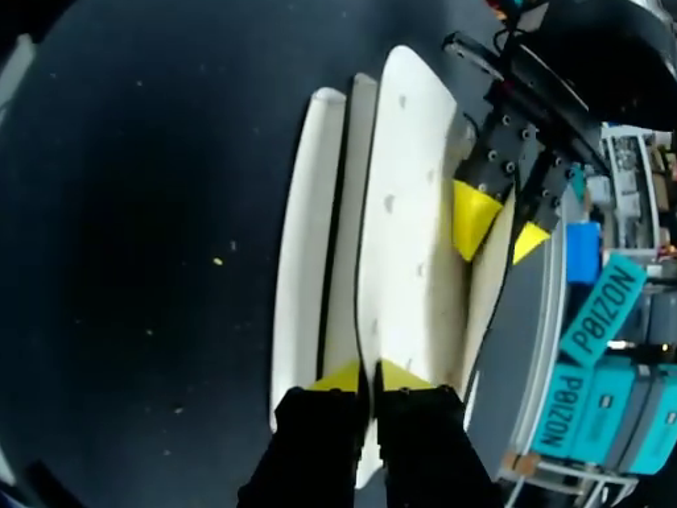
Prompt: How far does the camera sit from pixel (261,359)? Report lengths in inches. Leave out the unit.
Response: 5

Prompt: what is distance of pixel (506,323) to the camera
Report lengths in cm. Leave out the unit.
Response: 31

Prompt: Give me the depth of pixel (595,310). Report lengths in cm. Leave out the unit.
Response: 55

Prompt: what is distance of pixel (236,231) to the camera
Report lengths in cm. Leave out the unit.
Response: 12

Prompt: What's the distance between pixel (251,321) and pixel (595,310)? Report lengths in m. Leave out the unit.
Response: 0.91

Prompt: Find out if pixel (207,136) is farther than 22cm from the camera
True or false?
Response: false

